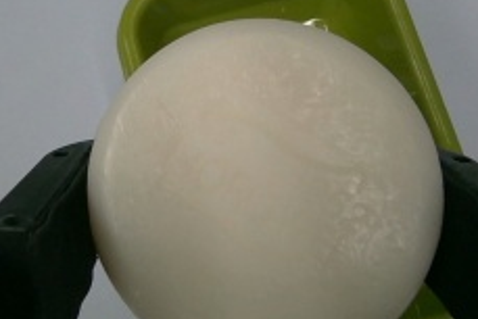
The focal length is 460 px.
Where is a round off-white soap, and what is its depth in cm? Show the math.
Location: (266, 180)
Edge pixels: (142, 318), (387, 73)
Apparent size = √((387 - 142)² + (318 - 73)²) = 346 px
Actual size ≈ 5.8 cm
Depth = focal length × actual size / apparent size = 460 × 5.8 / 346 = 7.7 cm
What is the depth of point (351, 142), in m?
0.072
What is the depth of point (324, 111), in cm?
7.3
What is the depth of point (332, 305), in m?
0.071
